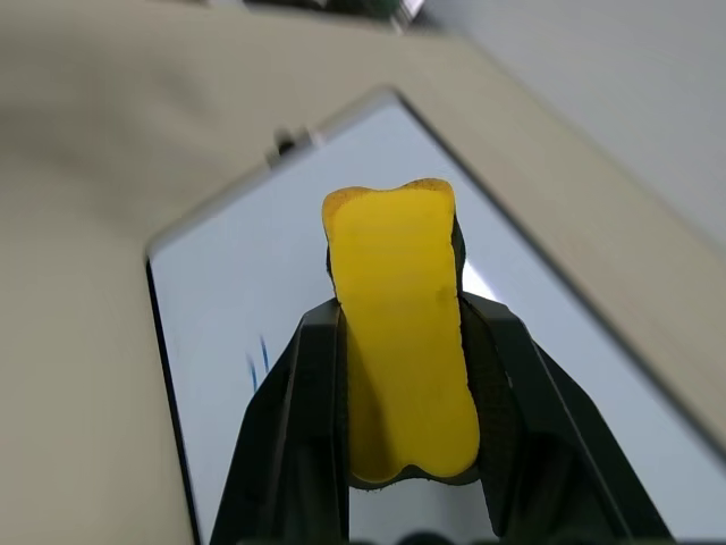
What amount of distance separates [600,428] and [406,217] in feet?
0.171

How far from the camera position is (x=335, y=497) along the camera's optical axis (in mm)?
65

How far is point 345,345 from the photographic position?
8.3cm

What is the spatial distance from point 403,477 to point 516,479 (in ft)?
0.069

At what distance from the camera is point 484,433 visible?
0.248ft

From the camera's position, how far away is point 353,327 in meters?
0.085

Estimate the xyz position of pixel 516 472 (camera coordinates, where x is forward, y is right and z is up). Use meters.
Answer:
(0.066, 0.024, -0.030)

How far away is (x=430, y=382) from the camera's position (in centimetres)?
8.1

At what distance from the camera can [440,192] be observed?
98 millimetres

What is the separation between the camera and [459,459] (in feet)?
0.253

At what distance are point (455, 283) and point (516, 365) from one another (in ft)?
0.076

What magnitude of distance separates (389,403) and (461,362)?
15 mm

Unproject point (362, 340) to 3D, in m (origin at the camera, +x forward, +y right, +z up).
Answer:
(0.085, 0.001, -0.013)

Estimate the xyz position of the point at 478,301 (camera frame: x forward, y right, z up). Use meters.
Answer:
(0.089, 0.024, -0.006)

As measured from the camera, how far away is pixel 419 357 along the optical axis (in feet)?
0.271

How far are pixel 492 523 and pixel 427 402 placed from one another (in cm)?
2.2

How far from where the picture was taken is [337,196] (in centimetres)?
10.1

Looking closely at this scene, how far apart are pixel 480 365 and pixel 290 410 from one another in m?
0.035
